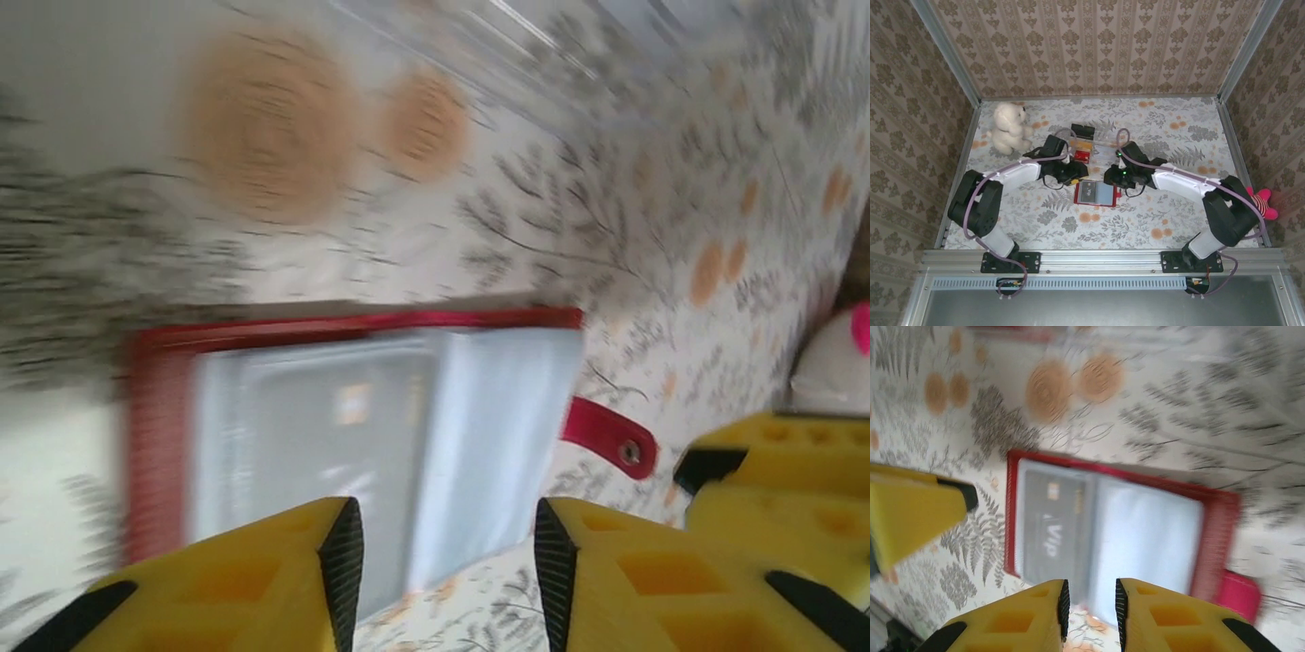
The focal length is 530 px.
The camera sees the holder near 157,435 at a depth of 12 cm.
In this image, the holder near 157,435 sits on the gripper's left.
